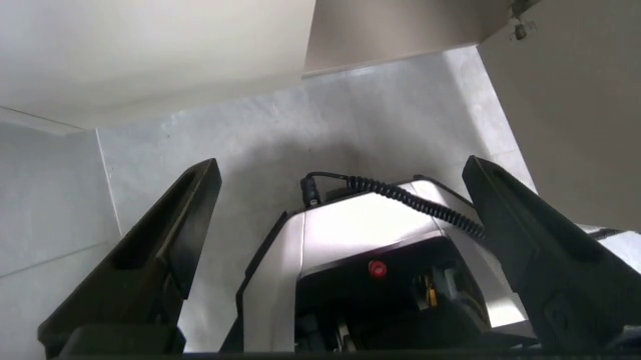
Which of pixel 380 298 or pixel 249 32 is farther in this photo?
pixel 380 298

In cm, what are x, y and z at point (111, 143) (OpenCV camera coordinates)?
(-43.1, -8.1, 67.5)

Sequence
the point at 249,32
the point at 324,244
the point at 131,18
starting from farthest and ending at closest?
the point at 324,244 > the point at 249,32 > the point at 131,18

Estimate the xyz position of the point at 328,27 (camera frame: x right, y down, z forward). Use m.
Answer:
(0.017, -0.284, 0.594)

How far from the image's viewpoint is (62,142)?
56.5cm

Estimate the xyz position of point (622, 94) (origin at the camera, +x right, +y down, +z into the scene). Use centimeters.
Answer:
(39.9, -11.5, 42.2)

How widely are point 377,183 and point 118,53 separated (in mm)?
359

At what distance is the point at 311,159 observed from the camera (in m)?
0.74

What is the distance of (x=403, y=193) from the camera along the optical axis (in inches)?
19.05

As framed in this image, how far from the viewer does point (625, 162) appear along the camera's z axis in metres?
0.47

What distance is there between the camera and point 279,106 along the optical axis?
28.45 inches

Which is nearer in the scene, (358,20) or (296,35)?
(296,35)

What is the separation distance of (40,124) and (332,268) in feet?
1.64

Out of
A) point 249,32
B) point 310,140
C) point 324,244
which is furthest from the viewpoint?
point 310,140

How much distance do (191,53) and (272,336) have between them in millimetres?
421

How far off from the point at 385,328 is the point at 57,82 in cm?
55.9

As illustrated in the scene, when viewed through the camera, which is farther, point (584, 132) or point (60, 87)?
point (584, 132)

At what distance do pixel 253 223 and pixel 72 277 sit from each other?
0.33 m

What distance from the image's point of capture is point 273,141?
0.72 meters

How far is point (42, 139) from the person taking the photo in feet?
1.71

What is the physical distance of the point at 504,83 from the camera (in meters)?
0.62

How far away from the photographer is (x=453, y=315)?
0.49 metres

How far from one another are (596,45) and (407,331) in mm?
483
